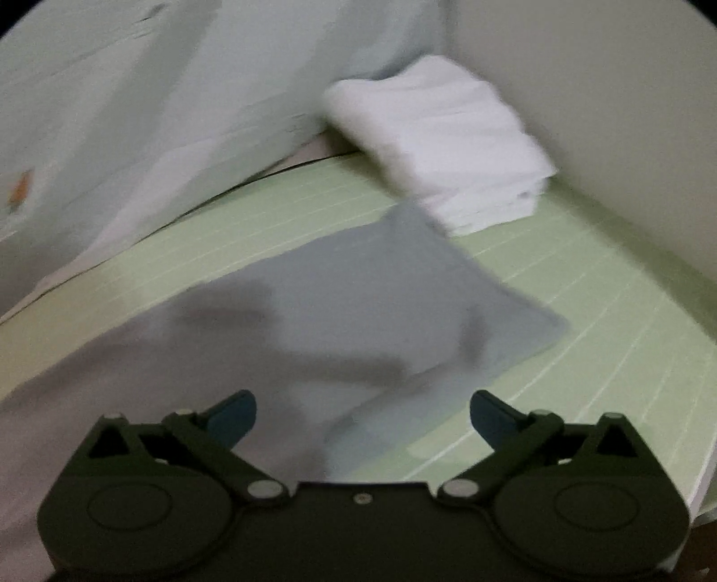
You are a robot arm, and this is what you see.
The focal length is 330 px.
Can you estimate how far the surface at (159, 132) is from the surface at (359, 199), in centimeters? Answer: The surface at (359, 199) and the surface at (159, 132) sit about 30.3 centimeters from each other.
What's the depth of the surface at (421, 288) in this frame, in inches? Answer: The surface at (421, 288) lies at roughly 12.0 inches from the camera.
